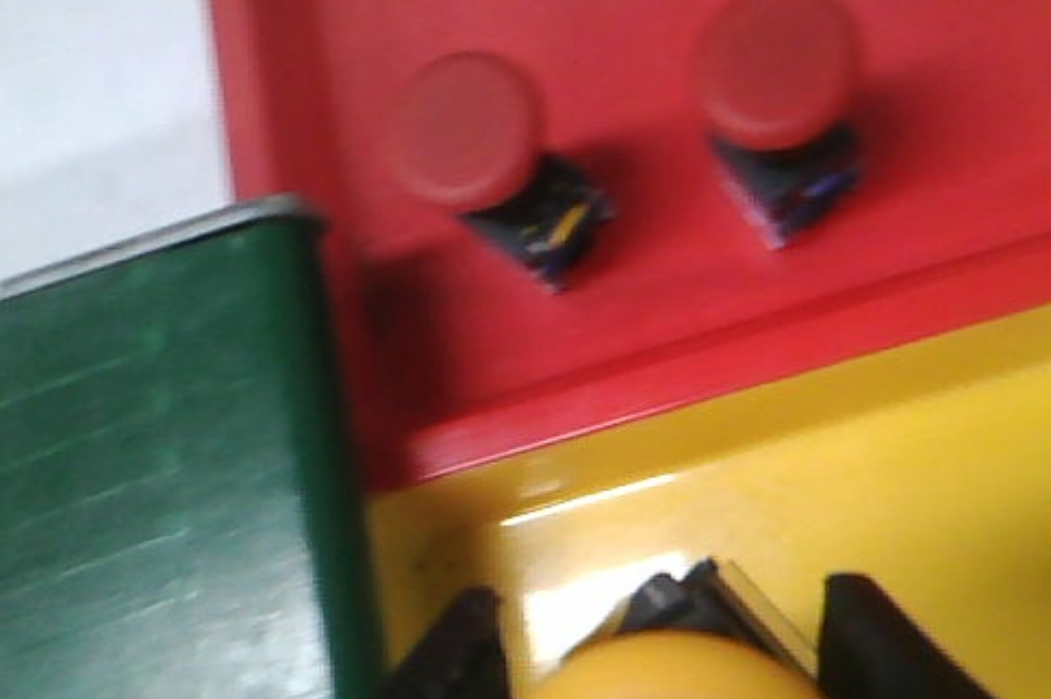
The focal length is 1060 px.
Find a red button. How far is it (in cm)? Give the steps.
Location: (778, 53)
Opposite edges: (698, 66), (856, 66)
Size in pixels = 856 - 698 = 158 px
True size ≈ 3.5 cm
Depth = focal length · true size / size in pixels = 1060 · 3.5 / 158 = 23.5 cm
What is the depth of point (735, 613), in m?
0.109
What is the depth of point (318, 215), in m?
0.265
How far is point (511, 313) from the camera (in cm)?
31.1
